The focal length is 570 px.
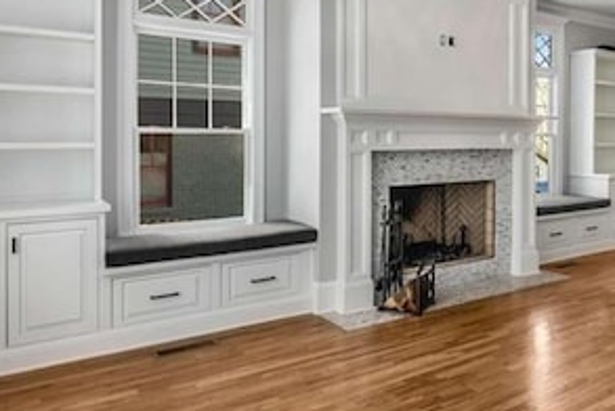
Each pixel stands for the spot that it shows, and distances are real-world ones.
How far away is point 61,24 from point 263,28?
1333 millimetres

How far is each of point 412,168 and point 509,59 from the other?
4.56 ft

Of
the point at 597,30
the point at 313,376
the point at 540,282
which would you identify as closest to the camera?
the point at 313,376

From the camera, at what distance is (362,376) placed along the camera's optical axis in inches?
124

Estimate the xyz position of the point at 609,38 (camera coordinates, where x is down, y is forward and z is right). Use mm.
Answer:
(-2122, 6523, 3863)

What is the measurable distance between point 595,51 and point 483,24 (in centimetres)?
227

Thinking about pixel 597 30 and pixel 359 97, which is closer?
pixel 359 97

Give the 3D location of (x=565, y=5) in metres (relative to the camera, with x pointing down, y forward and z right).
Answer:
(-2.29, 5.90, 2.96)

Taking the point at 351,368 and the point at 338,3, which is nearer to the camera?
the point at 351,368

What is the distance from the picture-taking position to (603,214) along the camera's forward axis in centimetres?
592

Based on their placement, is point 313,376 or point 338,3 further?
point 338,3

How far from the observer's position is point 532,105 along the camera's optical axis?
4.91 meters

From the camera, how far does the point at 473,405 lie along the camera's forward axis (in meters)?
2.72

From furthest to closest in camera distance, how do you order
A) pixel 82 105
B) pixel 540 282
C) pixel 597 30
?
pixel 597 30
pixel 540 282
pixel 82 105

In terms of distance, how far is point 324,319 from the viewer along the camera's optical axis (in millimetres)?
4116

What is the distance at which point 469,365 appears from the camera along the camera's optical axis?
10.4ft

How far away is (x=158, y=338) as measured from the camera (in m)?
3.80

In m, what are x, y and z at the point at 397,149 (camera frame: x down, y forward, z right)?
(-0.44, 4.32, 0.73)

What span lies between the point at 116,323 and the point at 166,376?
0.58 m

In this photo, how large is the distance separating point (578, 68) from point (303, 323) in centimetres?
448

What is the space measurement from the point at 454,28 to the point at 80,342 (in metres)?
3.45

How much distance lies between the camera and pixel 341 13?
396 centimetres

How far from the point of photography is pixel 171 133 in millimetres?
4140
